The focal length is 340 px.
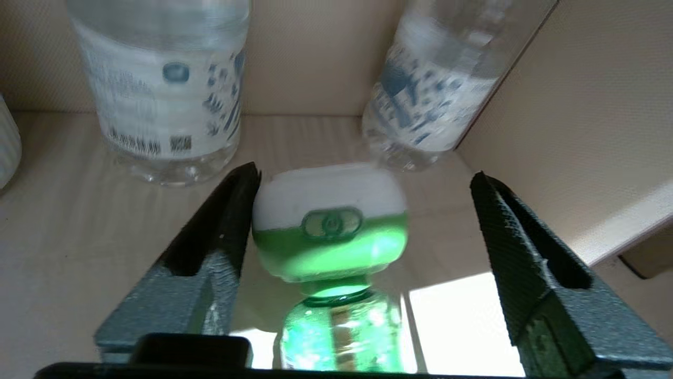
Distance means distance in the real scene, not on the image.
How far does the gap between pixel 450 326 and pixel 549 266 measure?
96 mm

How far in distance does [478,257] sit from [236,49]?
169 millimetres

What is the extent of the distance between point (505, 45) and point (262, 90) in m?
0.147

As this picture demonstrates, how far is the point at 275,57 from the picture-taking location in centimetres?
20.6

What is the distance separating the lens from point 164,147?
0.157 meters

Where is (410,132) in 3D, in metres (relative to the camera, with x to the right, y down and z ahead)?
(0.046, -0.037, 0.218)

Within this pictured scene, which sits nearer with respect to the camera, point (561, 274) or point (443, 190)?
point (561, 274)

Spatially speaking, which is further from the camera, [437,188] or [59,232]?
[437,188]

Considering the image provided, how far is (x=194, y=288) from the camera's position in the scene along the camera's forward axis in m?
0.070

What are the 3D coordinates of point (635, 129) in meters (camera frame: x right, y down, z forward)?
(0.147, -0.030, 0.165)

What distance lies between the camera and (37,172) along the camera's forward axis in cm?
16.5

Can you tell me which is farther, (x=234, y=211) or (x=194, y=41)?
(x=194, y=41)

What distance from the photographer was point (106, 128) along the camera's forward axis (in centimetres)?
15.6

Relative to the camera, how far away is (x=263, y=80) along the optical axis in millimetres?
218

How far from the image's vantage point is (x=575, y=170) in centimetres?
19.3

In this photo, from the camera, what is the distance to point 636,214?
0.550 ft

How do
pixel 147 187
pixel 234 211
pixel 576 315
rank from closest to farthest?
pixel 576 315 < pixel 234 211 < pixel 147 187

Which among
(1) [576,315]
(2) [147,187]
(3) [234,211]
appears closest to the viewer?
(1) [576,315]

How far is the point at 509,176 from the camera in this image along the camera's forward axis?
23.6cm

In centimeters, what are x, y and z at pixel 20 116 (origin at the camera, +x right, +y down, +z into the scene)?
(-17.3, -4.0, 18.1)

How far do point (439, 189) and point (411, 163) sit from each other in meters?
0.026

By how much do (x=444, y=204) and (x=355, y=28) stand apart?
12.4 cm

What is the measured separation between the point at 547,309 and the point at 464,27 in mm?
147
